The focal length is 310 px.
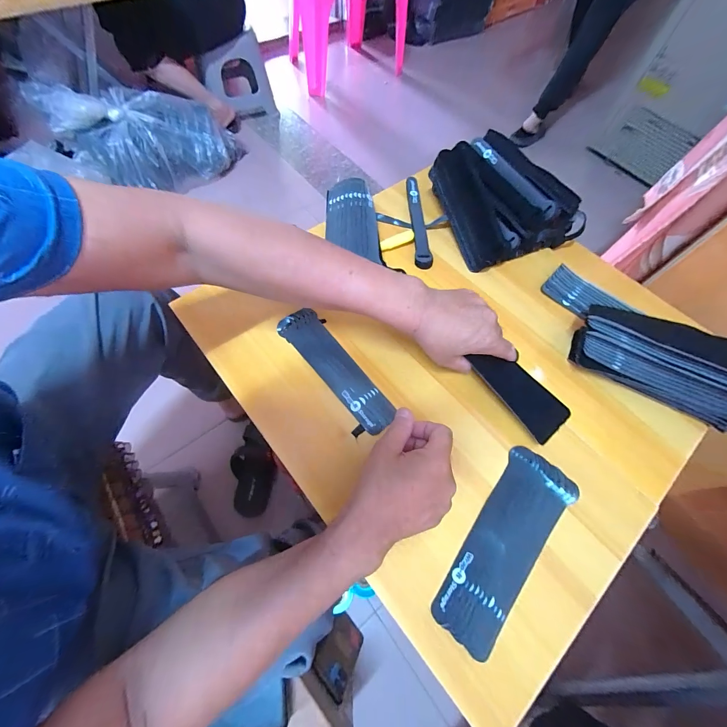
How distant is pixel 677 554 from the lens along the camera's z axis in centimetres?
70.9

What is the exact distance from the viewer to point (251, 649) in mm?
244

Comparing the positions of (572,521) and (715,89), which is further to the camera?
(715,89)

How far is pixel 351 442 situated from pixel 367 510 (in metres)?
0.120

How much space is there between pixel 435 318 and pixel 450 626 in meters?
0.293

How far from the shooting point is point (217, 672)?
24.1 cm

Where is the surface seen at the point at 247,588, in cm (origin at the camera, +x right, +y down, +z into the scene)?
(-9.9, 19.2, 26.6)

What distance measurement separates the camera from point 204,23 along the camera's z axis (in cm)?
118.8

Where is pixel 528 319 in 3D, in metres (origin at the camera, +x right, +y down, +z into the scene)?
(0.247, -0.066, 0.466)

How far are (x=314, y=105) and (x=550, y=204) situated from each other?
178.0 centimetres

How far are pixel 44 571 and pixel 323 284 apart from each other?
317mm

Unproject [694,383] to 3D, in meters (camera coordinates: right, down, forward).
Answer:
(0.386, 0.023, 0.362)

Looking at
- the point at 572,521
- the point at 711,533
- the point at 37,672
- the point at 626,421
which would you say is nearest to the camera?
the point at 37,672

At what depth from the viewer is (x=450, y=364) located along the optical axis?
37.3 cm

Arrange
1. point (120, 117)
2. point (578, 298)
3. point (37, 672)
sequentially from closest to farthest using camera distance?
point (37, 672) < point (578, 298) < point (120, 117)

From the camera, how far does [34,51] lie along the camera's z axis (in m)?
1.347

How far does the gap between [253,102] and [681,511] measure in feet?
7.215

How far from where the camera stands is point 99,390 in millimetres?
487

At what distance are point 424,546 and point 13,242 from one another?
1.380ft

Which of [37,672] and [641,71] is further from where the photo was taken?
[641,71]

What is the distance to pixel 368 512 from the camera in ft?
0.847

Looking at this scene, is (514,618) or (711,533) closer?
(514,618)

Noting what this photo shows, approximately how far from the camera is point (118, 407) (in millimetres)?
509
